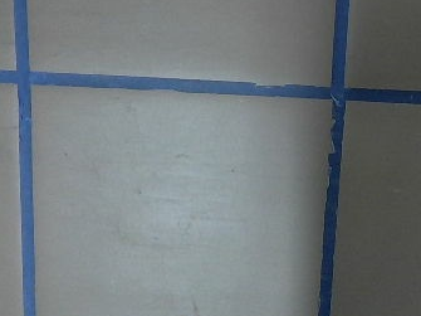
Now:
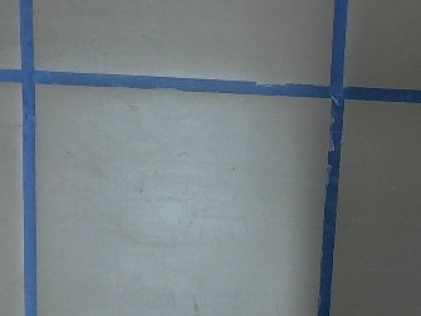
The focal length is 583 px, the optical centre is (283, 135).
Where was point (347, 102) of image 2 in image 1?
[348, 103]
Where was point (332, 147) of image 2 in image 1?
[333, 149]
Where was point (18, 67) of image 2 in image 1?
[13, 68]
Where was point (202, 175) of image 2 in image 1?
[201, 177]
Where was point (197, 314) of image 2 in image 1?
[197, 315]
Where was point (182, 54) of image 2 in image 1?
[180, 55]
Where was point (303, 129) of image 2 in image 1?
[303, 130]
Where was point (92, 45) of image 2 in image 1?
[88, 46]
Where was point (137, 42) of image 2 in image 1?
[134, 42]
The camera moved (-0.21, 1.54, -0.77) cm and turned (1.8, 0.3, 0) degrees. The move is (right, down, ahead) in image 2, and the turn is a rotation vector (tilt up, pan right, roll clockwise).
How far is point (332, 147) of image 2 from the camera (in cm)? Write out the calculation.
Same point in image 1: (333, 149)
Lens distortion: small
Corrected for the turn = (333, 149) rotated by (-1.8, -0.3, 0) degrees = (330, 167)
Shift in y = 167 - 147 = 20 px
Pixels from centre = 167 - 135 = 32 px
Depth = (focal length * move down - pixels from centre * move ahead) / shift = (583 * 1.54 - 32 * (-0.77)) / 20 = (897.82 - (-24.64)) / 20 = 922.46 / 20 = 46.1 cm
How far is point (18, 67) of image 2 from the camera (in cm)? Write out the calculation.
Same point in image 1: (13, 68)
Lens distortion: small
Corrected for the turn = (13, 68) rotated by (-1.8, -0.3, 0) degrees = (10, 86)
Shift in y = 86 - 67 = 19 px
Pixels from centre = 86 - 135 = -49 px
Depth = (focal length * move down - pixels from centre * move ahead) / shift = (583 * 1.54 - (-49) * (-0.77)) / 19 = (897.82 - 37.73) / 19 = 860.09 / 19 = 45.3 cm
